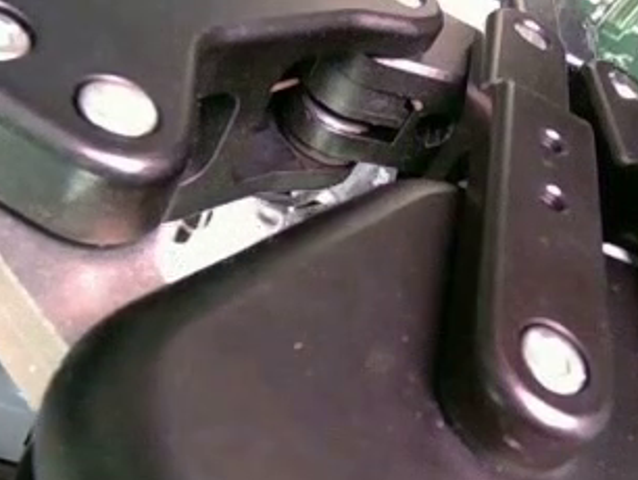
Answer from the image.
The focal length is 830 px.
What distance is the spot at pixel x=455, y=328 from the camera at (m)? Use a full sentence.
The spot at pixel x=455, y=328 sits 0.066 metres from the camera.
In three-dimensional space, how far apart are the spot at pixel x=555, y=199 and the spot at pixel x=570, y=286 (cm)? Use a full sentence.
Going straight from the spot at pixel x=555, y=199 to the spot at pixel x=570, y=286 covers 1.4 centimetres.
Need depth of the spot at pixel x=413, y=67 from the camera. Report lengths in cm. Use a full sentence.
From where the picture was taken, the spot at pixel x=413, y=67 is about 10.5 centimetres away.
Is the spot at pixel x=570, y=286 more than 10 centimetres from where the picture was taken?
nope
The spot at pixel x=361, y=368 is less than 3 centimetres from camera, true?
nope
